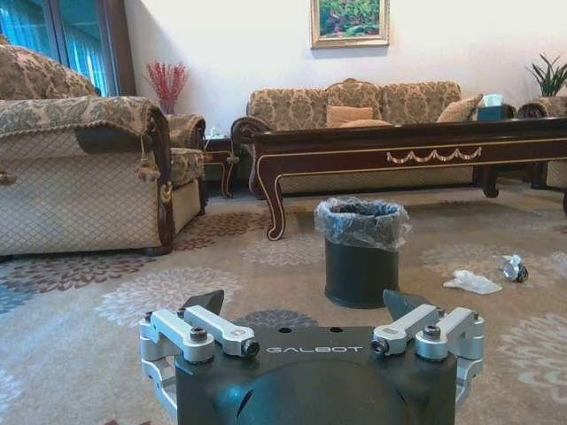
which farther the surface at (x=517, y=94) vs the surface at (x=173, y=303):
surface at (x=517, y=94)
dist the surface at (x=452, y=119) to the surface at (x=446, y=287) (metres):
2.40
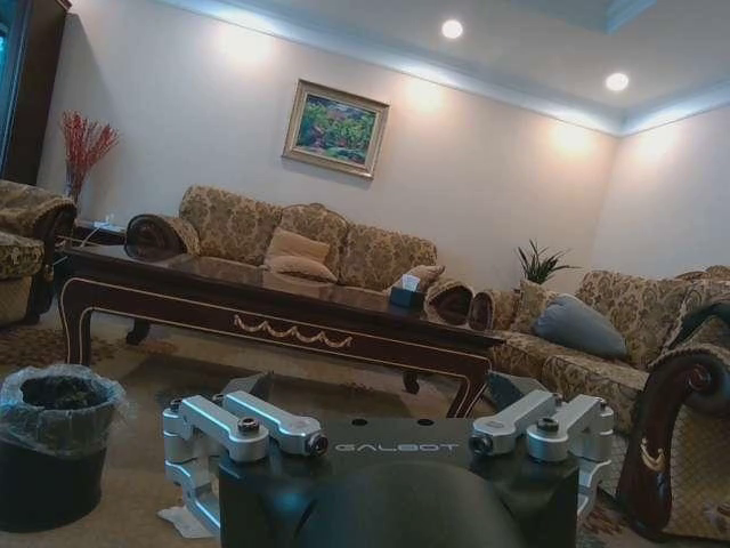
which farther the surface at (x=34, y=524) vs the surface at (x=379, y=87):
surface at (x=379, y=87)
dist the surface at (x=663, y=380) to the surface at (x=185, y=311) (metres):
1.70
